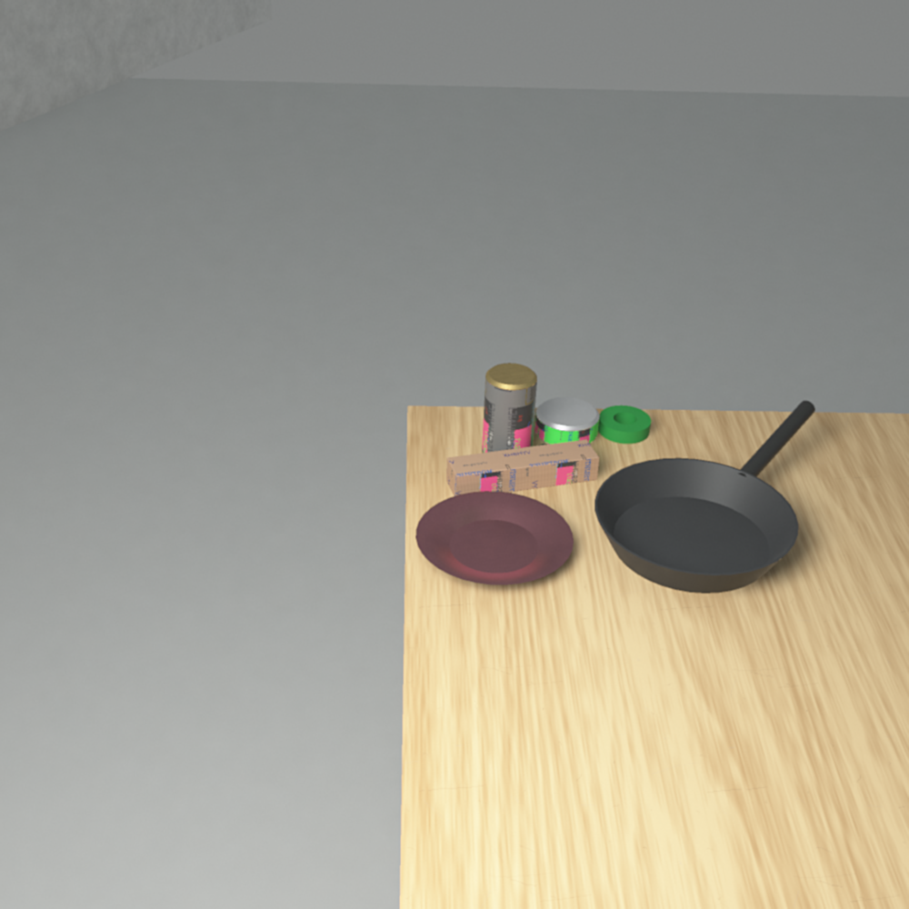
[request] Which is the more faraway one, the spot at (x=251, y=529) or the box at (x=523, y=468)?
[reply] the spot at (x=251, y=529)
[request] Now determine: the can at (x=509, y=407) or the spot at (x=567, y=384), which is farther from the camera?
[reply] the spot at (x=567, y=384)
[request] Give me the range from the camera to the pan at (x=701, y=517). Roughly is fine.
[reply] around 162 centimetres
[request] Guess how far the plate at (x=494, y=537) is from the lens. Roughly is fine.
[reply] around 157 centimetres
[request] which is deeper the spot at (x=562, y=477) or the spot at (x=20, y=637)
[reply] the spot at (x=20, y=637)
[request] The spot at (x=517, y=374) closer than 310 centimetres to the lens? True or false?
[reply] true
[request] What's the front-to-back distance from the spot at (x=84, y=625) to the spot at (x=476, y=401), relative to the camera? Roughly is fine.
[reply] around 82 centimetres
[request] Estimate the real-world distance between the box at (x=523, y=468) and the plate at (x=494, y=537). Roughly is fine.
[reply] around 12 centimetres
